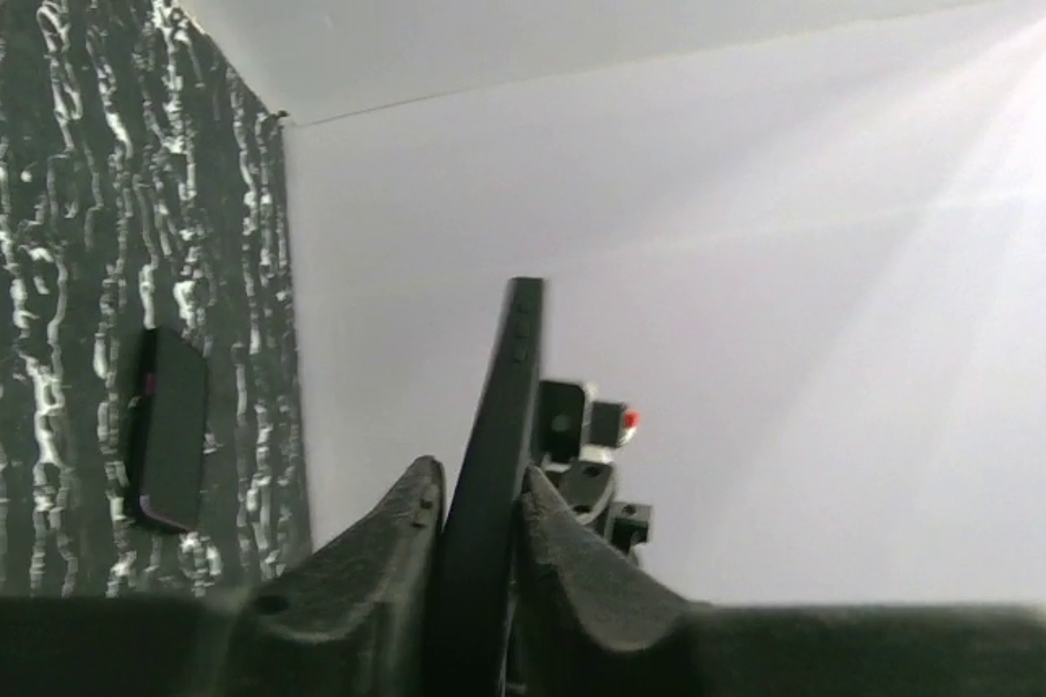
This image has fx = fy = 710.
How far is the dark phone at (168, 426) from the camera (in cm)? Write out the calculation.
Physical size ≈ 15.2 cm
Opposite edges: (161, 527), (175, 332)
Size in pixels = √((175 - 161)² + (527 - 332)²) = 196 px
Distance from the camera = focal length × physical size / size in pixels = 710 × 15.2 / 196 = 55.1 cm
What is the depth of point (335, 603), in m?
0.078
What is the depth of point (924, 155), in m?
0.772
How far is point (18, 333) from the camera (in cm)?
40.5
